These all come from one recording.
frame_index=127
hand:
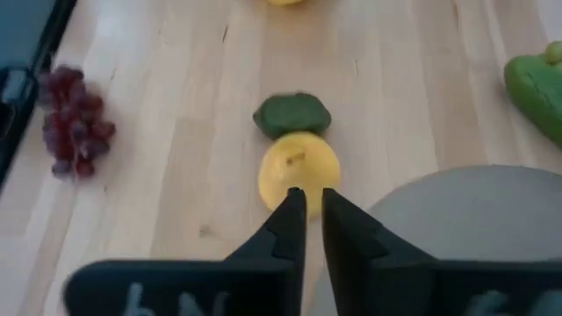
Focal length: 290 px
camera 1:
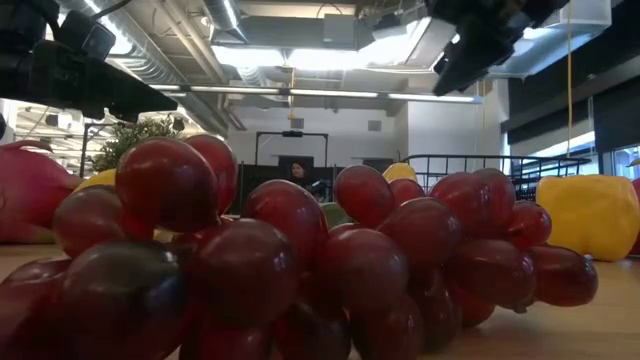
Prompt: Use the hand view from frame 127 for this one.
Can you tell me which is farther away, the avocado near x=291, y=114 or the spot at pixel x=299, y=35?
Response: The spot at pixel x=299, y=35

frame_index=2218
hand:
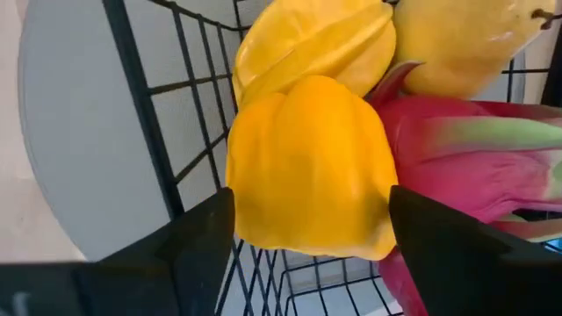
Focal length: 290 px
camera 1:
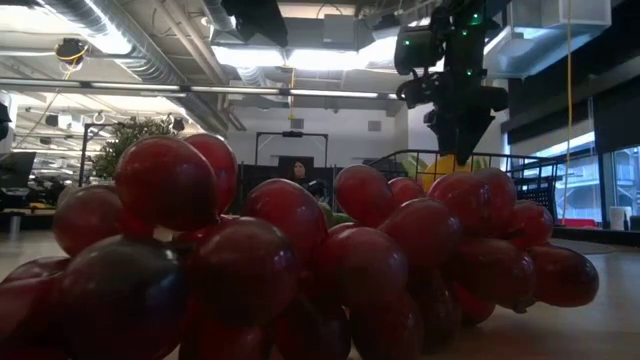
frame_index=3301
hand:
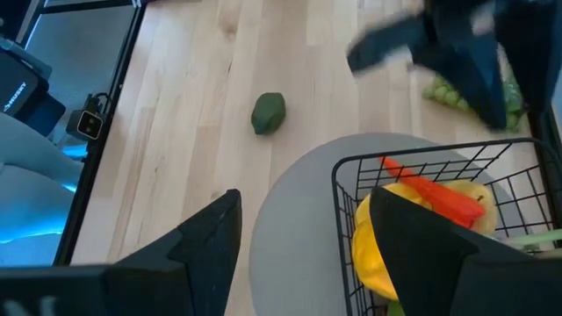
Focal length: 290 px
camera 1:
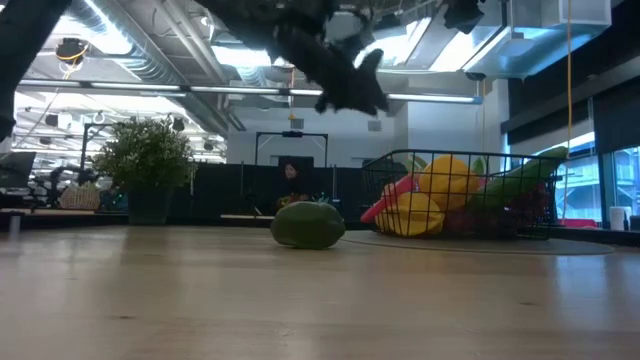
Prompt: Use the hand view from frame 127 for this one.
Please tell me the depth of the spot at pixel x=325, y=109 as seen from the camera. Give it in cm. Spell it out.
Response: Twenty-nine centimetres

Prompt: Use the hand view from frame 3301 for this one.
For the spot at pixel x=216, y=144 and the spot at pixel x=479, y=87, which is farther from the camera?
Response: The spot at pixel x=216, y=144

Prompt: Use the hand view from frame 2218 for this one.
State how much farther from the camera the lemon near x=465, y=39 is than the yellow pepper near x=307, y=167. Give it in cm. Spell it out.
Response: Four centimetres

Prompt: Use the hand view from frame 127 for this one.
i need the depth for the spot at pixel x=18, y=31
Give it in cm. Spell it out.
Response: Thirty-nine centimetres

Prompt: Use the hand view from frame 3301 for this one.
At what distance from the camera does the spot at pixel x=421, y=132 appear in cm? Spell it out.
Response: Forty-three centimetres

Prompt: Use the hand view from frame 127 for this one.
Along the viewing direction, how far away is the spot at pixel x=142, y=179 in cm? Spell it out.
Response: Thirty centimetres

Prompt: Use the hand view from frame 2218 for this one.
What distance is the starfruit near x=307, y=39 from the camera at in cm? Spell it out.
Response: Sixteen centimetres

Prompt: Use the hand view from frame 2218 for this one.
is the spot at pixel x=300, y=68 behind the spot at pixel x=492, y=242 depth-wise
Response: Yes

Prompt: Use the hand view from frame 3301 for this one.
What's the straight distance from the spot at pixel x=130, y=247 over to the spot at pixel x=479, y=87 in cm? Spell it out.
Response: Forty-nine centimetres

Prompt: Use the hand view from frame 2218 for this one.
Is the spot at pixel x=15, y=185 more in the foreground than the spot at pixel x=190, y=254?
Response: No

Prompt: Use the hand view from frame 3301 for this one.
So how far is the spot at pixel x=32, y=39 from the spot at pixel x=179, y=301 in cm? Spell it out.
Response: Two hundred fifty-seven centimetres

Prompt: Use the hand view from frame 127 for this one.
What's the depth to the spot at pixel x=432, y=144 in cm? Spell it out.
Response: Twenty-nine centimetres

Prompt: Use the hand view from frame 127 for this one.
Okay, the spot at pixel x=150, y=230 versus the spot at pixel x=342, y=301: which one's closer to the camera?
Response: The spot at pixel x=342, y=301

